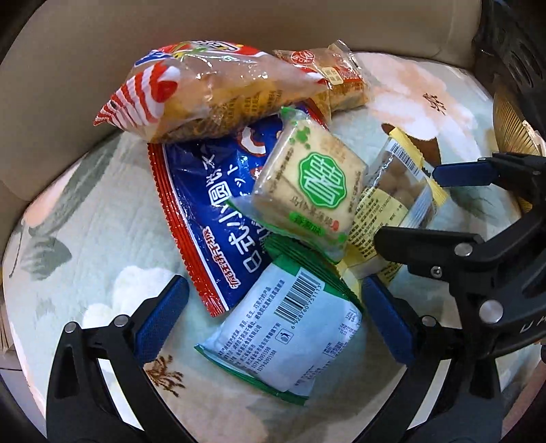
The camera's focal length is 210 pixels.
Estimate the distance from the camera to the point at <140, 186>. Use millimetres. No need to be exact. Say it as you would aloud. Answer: one hundred thirty-five millimetres
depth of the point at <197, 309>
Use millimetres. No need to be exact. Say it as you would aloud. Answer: one hundred six millimetres
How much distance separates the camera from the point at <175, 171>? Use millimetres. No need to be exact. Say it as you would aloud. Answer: one hundred six millimetres
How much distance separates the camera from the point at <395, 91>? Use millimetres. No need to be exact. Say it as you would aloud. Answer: one hundred seventy-six millimetres
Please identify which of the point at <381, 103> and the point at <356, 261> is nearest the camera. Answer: the point at <356, 261>
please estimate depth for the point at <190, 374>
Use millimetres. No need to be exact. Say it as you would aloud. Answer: ninety-two millimetres
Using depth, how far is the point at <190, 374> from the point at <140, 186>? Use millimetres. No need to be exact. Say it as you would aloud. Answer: one hundred thirty-three millimetres
